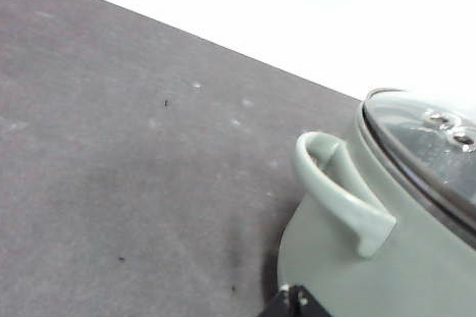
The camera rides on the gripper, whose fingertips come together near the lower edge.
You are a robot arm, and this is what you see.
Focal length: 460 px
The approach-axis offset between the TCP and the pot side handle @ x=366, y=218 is 7 cm.
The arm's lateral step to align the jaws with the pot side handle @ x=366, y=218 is 3 cm to the right.
